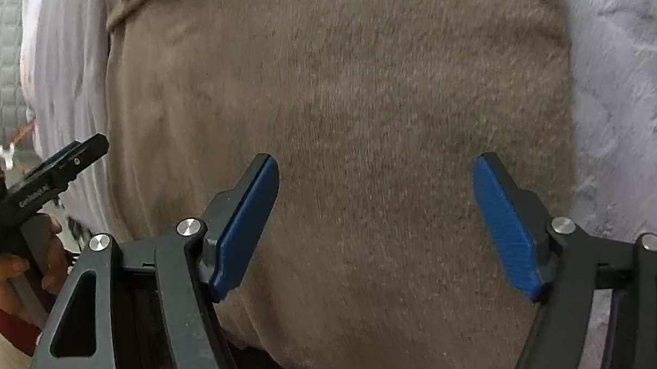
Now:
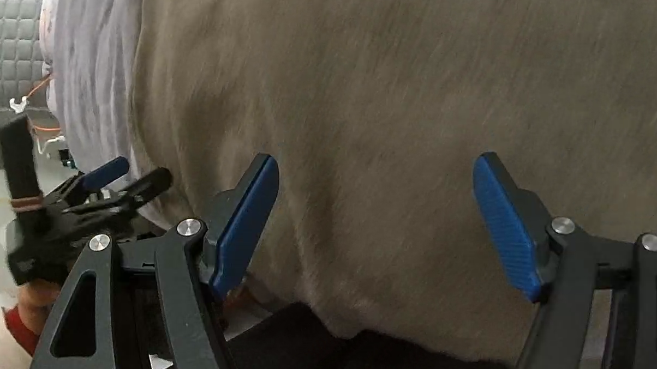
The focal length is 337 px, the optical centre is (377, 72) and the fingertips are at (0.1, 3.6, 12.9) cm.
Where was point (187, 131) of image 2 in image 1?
[158, 226]
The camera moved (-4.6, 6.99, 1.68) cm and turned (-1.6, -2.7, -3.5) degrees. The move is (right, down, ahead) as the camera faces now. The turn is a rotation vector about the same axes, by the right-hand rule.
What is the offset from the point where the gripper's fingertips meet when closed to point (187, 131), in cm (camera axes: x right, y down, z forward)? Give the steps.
Same point in image 1: (158, 226)
Lens distortion: too large to triangulate
Depth ≈ 22.3 cm
Right of the camera ≈ -14.4 cm
Down from the camera ≈ 4.5 cm
Offset = (right, down, depth) - fingertips = (-14.4, 4.5, 22.3) - (0.1, 3.6, 12.9) = (-14.5, 0.9, 9.4) cm
Between the fingers? no
